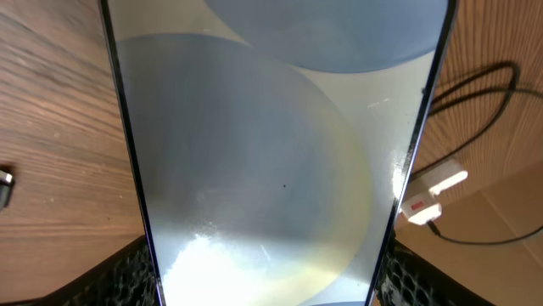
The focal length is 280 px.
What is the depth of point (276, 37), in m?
0.062
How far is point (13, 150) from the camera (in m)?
0.146
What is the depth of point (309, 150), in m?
0.073
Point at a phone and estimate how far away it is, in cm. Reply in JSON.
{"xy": [276, 88], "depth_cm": 6.7}
